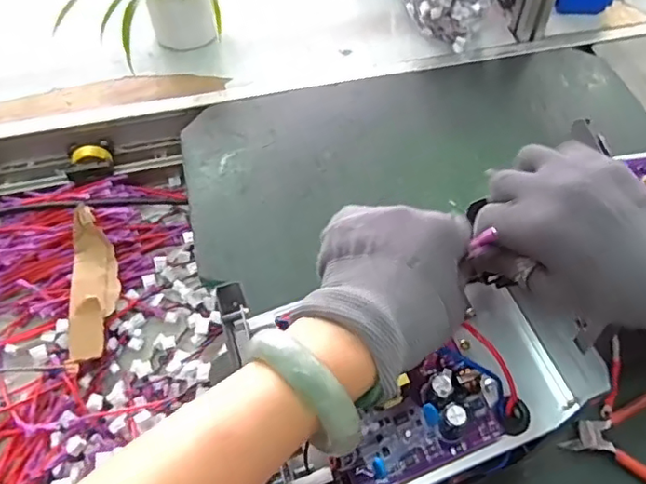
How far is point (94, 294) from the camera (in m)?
0.62
